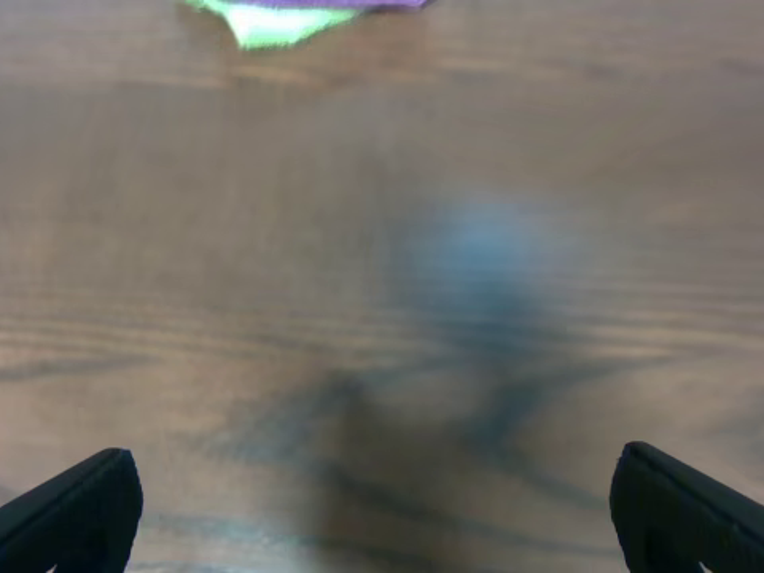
How far are the tips of the gripper jaws from the green cloth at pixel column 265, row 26?
Options: 31.4 centimetres | 6.6 centimetres | 14.3 centimetres | 3.0 centimetres
31.4 centimetres

